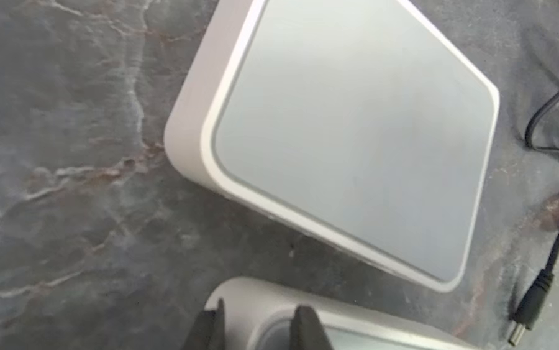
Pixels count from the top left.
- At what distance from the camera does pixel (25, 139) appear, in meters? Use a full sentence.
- In this image, the depth of pixel (25, 139) is roughly 0.09 m.
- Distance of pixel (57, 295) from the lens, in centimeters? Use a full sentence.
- From where the picture was taken, pixel (57, 295) is about 9 cm away.
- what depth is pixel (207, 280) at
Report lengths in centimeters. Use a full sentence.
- From the lens, pixel (207, 280) is about 12 cm away.
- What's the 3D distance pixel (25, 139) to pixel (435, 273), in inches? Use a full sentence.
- Pixel (25, 139) and pixel (435, 273) are 5 in apart.
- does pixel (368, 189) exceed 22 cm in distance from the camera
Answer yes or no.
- no
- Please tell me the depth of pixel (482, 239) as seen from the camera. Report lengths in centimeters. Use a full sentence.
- Measured from the camera, pixel (482, 239) is 19 cm away.
